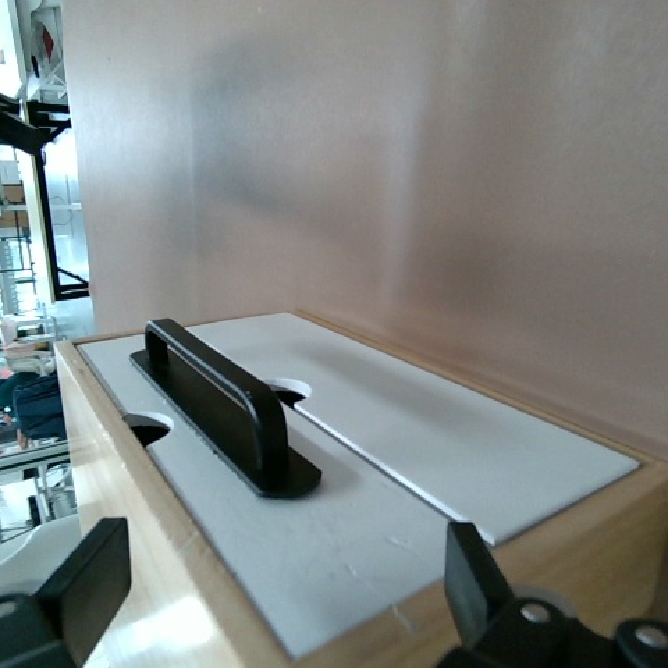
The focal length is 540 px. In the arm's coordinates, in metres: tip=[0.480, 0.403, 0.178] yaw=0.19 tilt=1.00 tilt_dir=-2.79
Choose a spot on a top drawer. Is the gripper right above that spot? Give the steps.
Top drawer: pixel (298, 536)
Where the gripper would land: (603, 407)
Error right in the picture ≈ -0.016 m
Error up in the picture ≈ -0.016 m
Picture right, in the arm's axes = (cos(yaw), sin(yaw)) = (cos(0.19), sin(0.19)) = (0.982, 0.189)
Picture up, in the arm's axes = (-sin(yaw), cos(yaw)) = (-0.189, 0.982)
Move = error right × picture right + error up × picture up = -0.016 × (0.982, 0.189) + (-0.016) × (-0.189, 0.982) = (-0.013, -0.019) m
Goal = tip + move = (0.480, 0.403) + (-0.013, -0.019) = (0.467, 0.384) m
Length of the move = √((-0.013)² + (-0.019)²) = 0.023 m
Lined up (within 0.02 m)? 0.023 ≥ 0.02, so no
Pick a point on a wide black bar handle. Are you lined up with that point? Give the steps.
Wide black bar handle: pixel (219, 405)
Where the gripper would land: (603, 407)
Error right in the picture ≈ -0.127 m
Error up in the picture ≈ -0.007 m
Picture right, in the arm's axes = (cos(yaw), sin(yaw)) = (cos(0.19), sin(0.19)) = (0.982, 0.189)
Picture up, in the arm's axes = (-sin(yaw), cos(yaw)) = (-0.189, 0.982)
Move = error right × picture right + error up × picture up = -0.127 × (0.982, 0.189) + (-0.007) × (-0.189, 0.982) = (-0.123, -0.031) m
Goal = tip + move = (0.480, 0.403) + (-0.123, -0.031) = (0.357, 0.372) m
Length of the move = √((-0.123)² + (-0.031)²) = 0.127 m
Lined up (within 0.02 m)? 0.127 ≥ 0.02, so no
